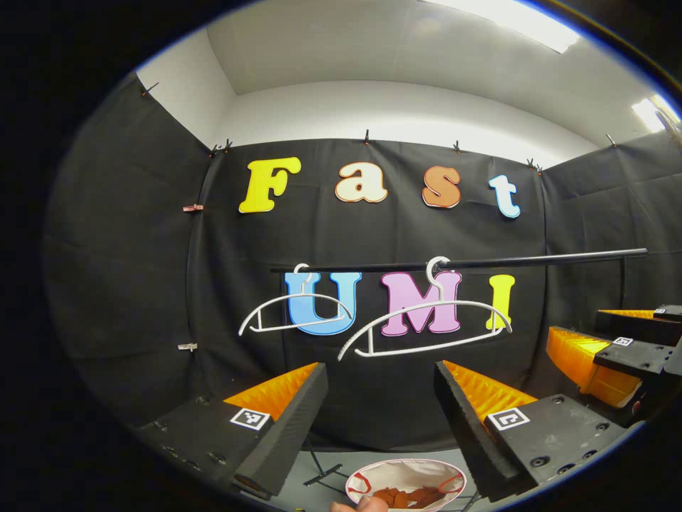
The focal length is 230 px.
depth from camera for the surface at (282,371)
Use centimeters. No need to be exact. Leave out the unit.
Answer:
89
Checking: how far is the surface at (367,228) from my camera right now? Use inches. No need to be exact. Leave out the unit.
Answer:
39
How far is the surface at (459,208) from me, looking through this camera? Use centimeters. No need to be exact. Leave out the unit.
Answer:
97
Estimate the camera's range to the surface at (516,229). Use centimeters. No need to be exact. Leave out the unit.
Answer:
91
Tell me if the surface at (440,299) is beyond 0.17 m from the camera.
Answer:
yep
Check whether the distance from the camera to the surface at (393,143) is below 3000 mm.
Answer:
yep
